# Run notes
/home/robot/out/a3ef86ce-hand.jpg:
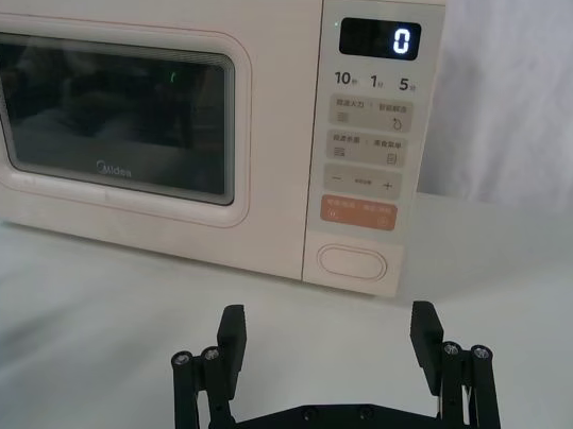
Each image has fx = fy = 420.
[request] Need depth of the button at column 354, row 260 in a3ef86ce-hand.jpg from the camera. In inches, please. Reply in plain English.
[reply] Maybe 14 inches.
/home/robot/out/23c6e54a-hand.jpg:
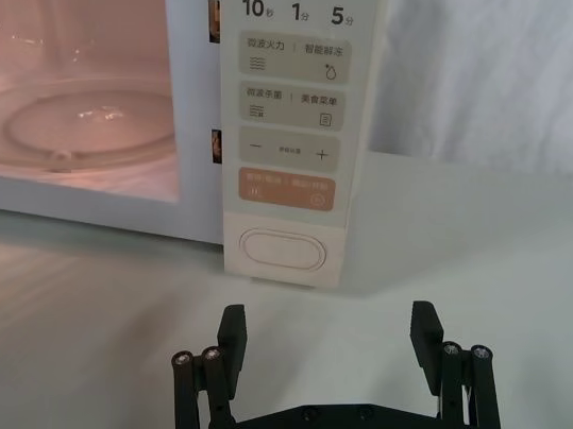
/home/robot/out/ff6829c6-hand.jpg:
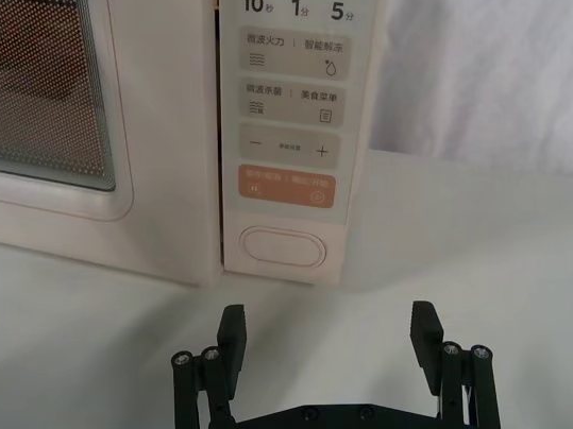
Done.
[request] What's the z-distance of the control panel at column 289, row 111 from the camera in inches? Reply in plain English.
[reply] The camera is 9 inches from the control panel at column 289, row 111.
